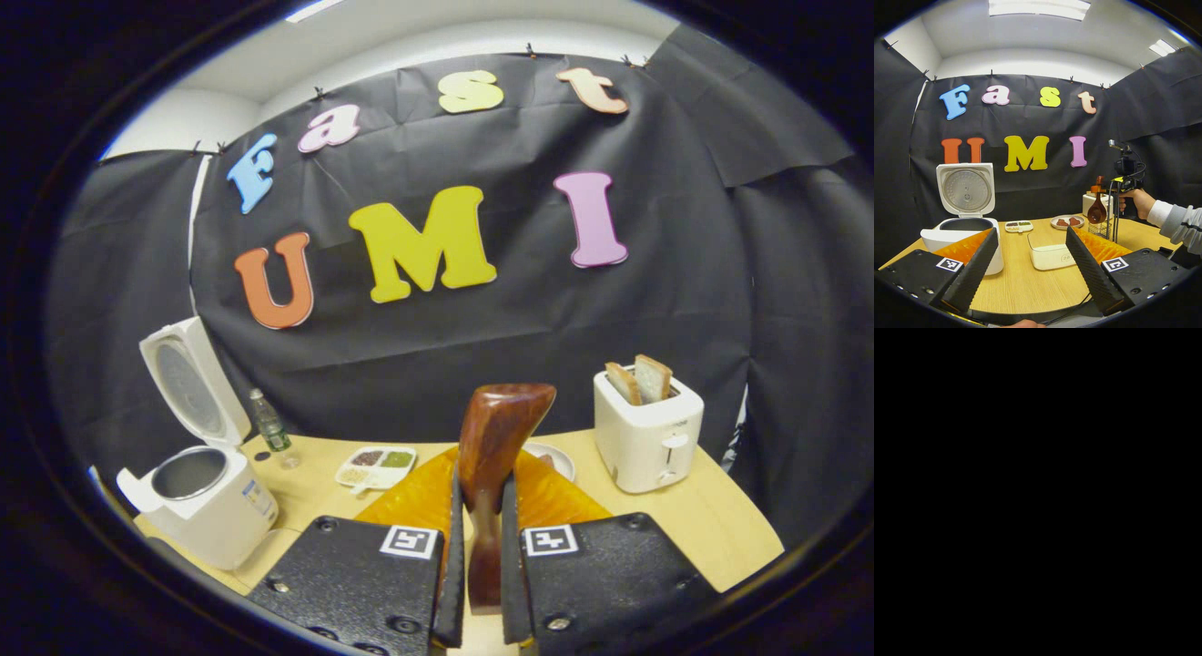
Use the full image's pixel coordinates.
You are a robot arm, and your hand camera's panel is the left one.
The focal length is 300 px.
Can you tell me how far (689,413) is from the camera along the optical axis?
25.2 cm

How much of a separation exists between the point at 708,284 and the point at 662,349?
269mm

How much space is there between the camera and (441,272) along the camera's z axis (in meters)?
0.770

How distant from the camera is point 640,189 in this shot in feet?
1.894

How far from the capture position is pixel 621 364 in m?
0.689

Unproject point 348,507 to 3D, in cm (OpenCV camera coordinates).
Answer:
(-17.2, 36.0, 41.9)

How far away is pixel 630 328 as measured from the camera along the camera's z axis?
0.665m

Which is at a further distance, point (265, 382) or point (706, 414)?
point (265, 382)

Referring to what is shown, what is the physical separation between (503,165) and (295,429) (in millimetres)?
1163

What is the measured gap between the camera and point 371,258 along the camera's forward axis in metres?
0.786

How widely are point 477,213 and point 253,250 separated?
0.745m

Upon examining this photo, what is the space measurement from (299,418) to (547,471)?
1.009m

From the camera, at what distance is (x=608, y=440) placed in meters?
0.378

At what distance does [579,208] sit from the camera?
643 millimetres

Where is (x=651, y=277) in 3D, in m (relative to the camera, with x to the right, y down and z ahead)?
(0.570, -0.158, 0.619)

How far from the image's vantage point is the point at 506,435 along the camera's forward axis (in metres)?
0.090

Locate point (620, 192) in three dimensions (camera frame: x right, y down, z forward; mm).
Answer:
(481, -427, 599)

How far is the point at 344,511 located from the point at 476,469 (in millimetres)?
478

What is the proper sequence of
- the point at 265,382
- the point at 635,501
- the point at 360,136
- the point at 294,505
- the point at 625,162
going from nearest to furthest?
the point at 635,501
the point at 294,505
the point at 625,162
the point at 360,136
the point at 265,382

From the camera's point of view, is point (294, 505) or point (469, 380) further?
point (469, 380)

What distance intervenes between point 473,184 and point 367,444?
80.8cm

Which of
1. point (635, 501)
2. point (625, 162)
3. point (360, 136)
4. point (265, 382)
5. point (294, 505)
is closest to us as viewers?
point (635, 501)

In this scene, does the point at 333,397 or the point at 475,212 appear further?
the point at 333,397
